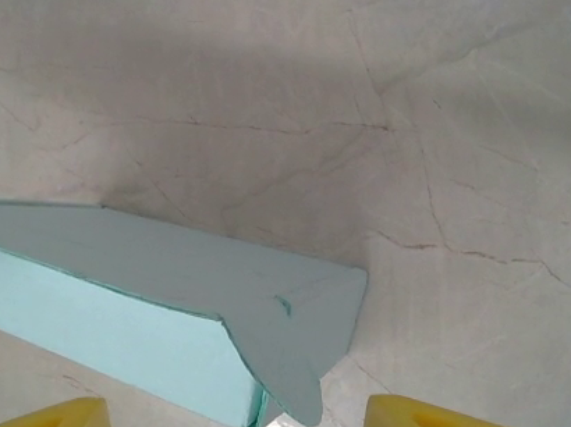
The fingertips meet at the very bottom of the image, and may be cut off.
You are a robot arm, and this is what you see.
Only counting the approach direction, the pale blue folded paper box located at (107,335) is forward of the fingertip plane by 73 mm.
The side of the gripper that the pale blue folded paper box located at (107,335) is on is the left.
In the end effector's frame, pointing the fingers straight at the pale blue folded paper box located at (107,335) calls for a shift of 40 mm left and 39 mm down.
